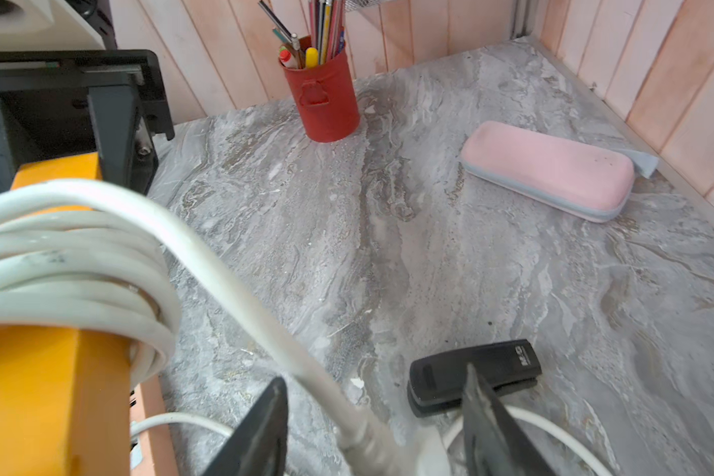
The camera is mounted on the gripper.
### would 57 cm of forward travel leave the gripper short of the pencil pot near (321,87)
No

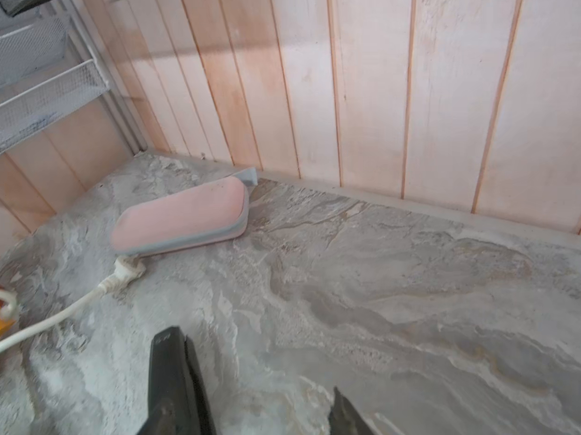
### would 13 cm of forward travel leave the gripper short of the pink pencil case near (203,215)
Yes

